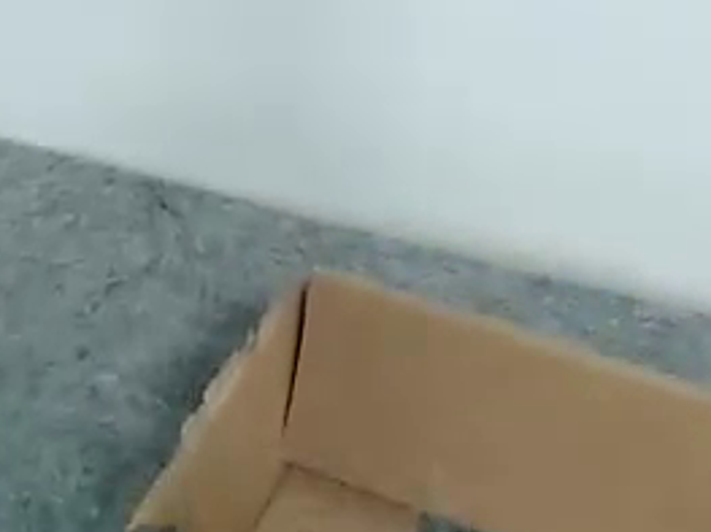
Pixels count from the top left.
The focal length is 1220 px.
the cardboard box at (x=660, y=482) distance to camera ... 24.3 centimetres
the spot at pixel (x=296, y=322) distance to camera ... 26.7 centimetres
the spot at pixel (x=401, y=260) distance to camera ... 33.4 centimetres
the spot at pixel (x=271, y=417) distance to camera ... 27.1 centimetres
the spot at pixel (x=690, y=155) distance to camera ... 29.3 centimetres
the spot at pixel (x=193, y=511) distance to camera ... 24.2 centimetres
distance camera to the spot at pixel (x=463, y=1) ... 28.4 centimetres
